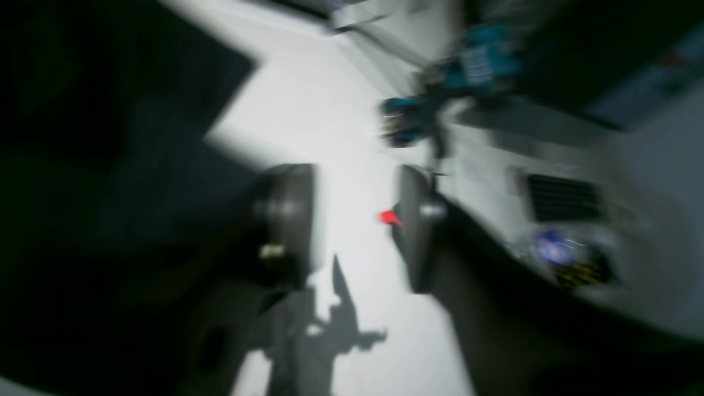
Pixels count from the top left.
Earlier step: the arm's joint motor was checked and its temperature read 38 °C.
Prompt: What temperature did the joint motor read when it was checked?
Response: 38 °C

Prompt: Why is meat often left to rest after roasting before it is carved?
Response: So it keeps its juices

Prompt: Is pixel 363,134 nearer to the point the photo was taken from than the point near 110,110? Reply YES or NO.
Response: NO

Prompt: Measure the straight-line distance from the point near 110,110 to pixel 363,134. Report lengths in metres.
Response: Approx. 0.337 m

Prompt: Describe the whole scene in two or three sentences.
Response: A blurry, tilted view shows a white surface with a large dark area on the left and two dark fingers coming in from below. A black and teal mechanical device stands near the top, with a small bright red spot below it. On the right are a black rectangular item and a blurry object with purple and yellow on it.

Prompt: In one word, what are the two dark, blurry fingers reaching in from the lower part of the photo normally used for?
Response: Gripping

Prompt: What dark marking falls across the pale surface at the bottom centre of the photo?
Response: A jagged shadow

